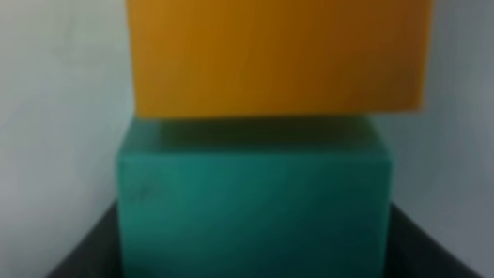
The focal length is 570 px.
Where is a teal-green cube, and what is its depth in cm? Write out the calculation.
Position in the image: (249, 208)
Opposite edges: (119, 207), (388, 207)
Size in pixels = 388 - 119 = 269 px
True size: about 4.2 cm
Distance from the camera = focal length * true size / size in pixels = 570 * 4.2 / 269 = 8.9 cm
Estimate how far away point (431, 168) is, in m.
0.12
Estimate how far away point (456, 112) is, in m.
0.12
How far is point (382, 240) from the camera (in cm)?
9.1
